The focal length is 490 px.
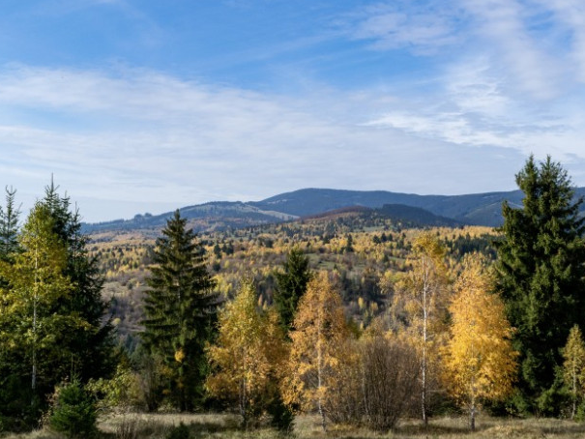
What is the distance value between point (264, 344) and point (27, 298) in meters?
14.8

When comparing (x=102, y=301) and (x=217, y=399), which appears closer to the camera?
(x=102, y=301)

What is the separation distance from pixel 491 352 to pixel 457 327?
7.13 ft

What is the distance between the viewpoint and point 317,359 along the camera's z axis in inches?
1169

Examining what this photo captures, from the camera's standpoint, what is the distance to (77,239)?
33327 mm

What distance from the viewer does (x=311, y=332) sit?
30.1 m

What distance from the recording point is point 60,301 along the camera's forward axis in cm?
2983

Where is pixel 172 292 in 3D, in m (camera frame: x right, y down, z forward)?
(-10.27, 6.33, 43.73)

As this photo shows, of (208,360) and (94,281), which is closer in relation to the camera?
(94,281)

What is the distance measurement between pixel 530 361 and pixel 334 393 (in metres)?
14.2

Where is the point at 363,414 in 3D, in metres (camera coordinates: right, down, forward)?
(3.91, 10.74, 26.87)

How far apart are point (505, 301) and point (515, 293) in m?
0.93

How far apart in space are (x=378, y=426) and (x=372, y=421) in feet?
1.44

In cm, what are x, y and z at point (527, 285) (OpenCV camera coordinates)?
(1649, 466, 3330)

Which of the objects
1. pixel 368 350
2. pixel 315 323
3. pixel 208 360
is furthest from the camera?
pixel 208 360

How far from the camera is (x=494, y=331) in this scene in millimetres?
25831

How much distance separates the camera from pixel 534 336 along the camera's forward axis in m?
32.0

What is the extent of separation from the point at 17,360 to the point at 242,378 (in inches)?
504

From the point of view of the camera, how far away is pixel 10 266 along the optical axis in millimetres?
27200

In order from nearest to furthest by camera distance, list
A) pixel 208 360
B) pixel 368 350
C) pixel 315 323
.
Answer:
1. pixel 368 350
2. pixel 315 323
3. pixel 208 360

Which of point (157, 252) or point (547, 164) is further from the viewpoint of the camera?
point (157, 252)

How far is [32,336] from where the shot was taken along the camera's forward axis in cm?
2701

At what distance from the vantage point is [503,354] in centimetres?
2602
